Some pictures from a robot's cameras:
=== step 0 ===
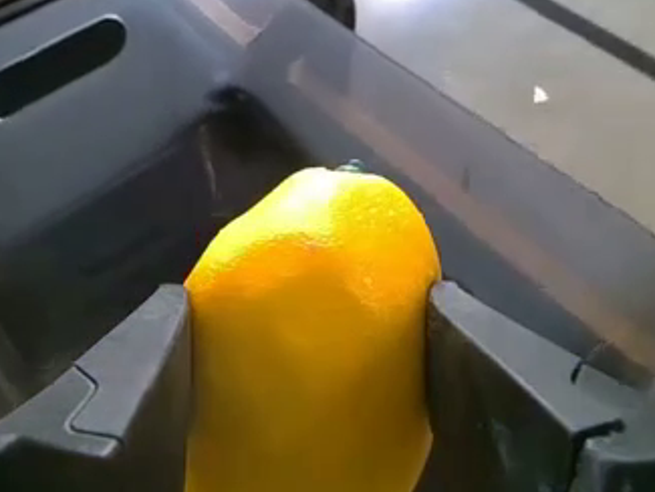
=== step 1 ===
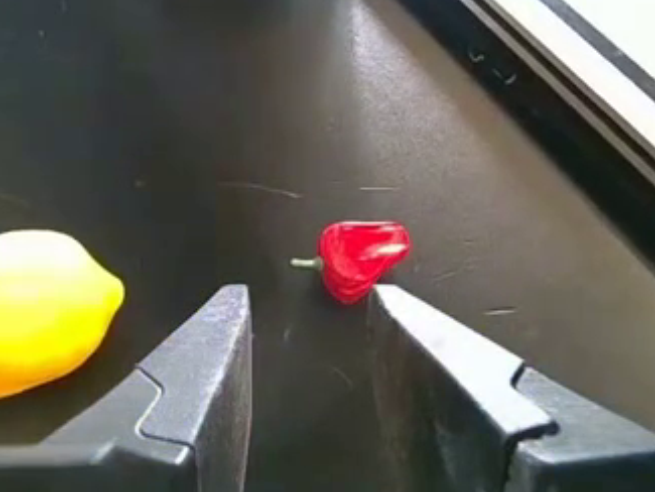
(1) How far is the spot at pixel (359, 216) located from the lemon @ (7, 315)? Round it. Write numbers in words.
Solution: fifteen centimetres
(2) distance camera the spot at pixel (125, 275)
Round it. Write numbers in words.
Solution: twenty-five centimetres
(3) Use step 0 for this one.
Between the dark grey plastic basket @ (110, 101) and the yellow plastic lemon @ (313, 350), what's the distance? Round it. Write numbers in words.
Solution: seventeen centimetres
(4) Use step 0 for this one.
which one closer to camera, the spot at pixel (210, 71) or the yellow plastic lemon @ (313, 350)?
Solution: the yellow plastic lemon @ (313, 350)
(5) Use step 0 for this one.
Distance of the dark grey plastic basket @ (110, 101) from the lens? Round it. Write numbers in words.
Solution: twenty-three centimetres
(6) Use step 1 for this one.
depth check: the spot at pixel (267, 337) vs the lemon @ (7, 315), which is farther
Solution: the spot at pixel (267, 337)
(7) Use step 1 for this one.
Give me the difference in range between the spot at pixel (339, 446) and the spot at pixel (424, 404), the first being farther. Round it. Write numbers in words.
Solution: fifteen centimetres
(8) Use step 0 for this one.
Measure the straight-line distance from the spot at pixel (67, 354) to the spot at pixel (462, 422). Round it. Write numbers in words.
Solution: sixteen centimetres
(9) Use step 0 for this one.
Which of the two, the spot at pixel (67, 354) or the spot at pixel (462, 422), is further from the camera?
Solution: the spot at pixel (67, 354)
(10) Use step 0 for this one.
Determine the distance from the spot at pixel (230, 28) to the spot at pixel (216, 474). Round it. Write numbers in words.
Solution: nineteen centimetres
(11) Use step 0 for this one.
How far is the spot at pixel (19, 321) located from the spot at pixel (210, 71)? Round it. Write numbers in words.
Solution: twelve centimetres
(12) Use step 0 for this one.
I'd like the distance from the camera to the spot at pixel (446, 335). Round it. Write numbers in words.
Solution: ten centimetres
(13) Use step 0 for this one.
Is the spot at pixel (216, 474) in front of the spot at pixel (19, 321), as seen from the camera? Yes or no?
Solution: yes
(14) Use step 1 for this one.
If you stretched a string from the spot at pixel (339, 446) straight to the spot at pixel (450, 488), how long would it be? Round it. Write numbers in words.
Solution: sixteen centimetres
